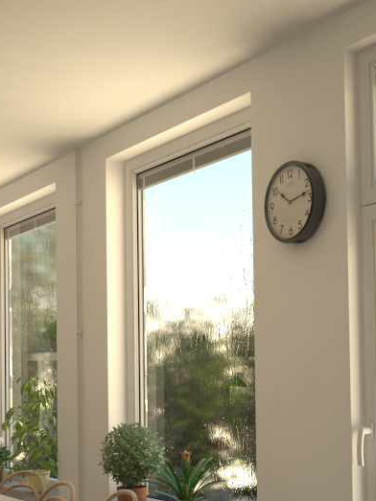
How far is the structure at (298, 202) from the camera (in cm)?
385.2
